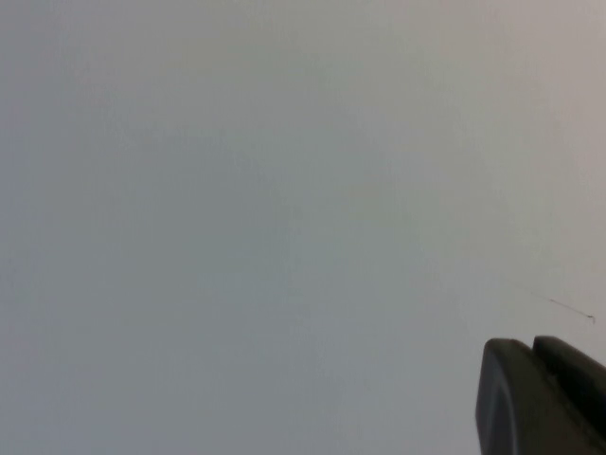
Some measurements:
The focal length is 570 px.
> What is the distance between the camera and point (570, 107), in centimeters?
The depth is 27.3 centimeters.
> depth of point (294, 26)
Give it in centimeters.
The depth is 26.9 centimeters.
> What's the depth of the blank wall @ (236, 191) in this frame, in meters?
About 0.275 meters.
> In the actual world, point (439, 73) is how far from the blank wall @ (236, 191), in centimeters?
About 11.1 centimeters apart.
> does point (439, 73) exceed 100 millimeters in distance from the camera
Yes.
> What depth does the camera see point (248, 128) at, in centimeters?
27.3 centimeters, roughly.
